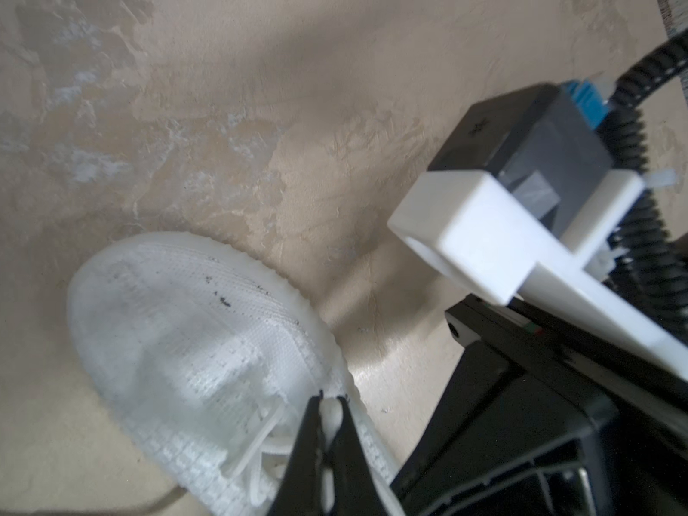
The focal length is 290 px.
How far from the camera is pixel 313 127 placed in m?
0.170

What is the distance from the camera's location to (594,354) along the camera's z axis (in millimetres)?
103

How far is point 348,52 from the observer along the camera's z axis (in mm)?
178

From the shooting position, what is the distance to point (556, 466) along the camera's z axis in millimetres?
93

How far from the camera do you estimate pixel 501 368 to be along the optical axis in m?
0.113

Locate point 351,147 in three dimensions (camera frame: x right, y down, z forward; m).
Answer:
(0.004, -0.065, 0.180)

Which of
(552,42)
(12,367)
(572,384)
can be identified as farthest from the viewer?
(552,42)

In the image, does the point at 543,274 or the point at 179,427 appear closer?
the point at 543,274

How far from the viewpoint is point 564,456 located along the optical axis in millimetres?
92

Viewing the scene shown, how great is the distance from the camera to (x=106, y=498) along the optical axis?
133 mm

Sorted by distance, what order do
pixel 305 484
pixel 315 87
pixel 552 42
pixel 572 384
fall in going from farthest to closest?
pixel 552 42 → pixel 315 87 → pixel 572 384 → pixel 305 484

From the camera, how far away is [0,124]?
11.3cm

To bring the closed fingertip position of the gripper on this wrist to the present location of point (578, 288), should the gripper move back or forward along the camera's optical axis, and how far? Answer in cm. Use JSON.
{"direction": "back", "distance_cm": 1.9}

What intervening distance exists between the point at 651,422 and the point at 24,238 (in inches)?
9.17

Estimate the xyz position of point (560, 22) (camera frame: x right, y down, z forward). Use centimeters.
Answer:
(19.3, -19.6, 26.1)

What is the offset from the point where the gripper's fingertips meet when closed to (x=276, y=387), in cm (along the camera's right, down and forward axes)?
(-2.5, 0.6, 3.4)

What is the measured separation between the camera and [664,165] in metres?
0.335

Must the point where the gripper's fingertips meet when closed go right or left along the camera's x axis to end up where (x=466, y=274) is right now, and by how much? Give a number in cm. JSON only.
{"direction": "right", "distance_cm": 3.6}

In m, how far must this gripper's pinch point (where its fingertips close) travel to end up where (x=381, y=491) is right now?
0.040

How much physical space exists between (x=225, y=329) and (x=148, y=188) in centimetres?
7.7

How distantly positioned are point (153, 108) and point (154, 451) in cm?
14.3

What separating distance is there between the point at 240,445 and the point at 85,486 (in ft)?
0.275

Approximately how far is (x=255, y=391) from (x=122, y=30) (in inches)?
6.74

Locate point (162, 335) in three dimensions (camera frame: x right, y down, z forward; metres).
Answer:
(-0.074, 0.029, 0.115)

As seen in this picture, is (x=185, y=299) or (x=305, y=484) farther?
(x=185, y=299)

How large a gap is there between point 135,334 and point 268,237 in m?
0.075

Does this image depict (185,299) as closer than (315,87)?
Yes
